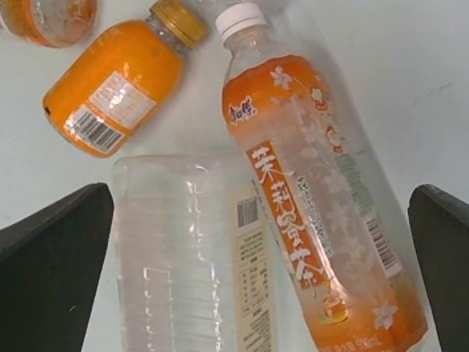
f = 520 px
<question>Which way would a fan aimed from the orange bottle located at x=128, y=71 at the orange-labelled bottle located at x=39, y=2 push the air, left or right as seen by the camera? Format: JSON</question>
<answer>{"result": "left"}</answer>
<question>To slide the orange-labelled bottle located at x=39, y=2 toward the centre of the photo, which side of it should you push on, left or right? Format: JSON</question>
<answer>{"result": "left"}</answer>
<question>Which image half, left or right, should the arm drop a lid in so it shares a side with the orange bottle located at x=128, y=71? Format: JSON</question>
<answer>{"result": "left"}</answer>
